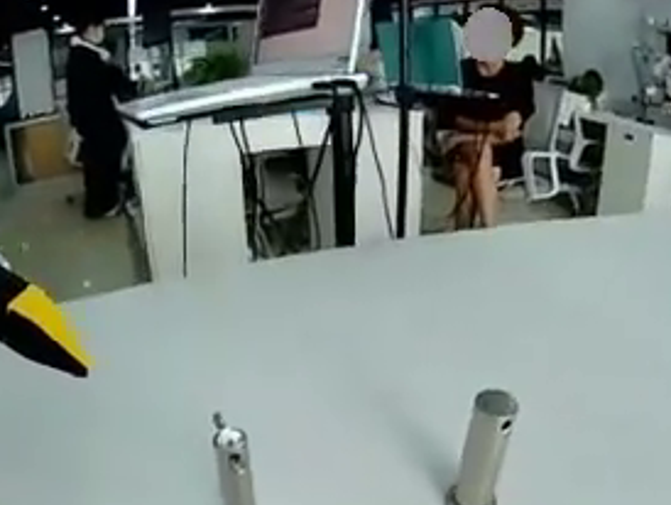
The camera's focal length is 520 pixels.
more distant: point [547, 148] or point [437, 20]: Point [547, 148].
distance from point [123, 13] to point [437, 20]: 410.6 centimeters.
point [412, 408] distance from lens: 30.5 centimeters.
